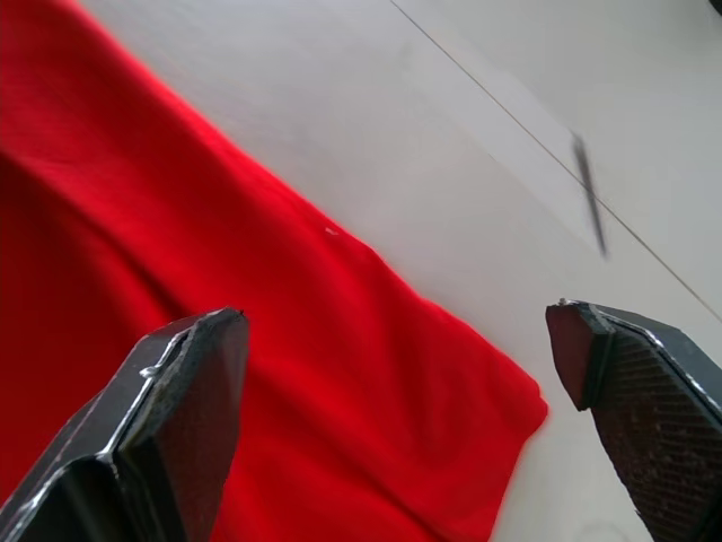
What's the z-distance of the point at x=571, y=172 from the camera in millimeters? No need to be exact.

roughly 228 mm

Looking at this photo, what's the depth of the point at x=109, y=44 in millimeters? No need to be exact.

roughly 147 mm

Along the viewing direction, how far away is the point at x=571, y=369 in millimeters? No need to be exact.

roughly 90 mm

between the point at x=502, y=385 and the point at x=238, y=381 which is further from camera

the point at x=502, y=385

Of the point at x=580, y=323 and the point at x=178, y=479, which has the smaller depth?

the point at x=178, y=479

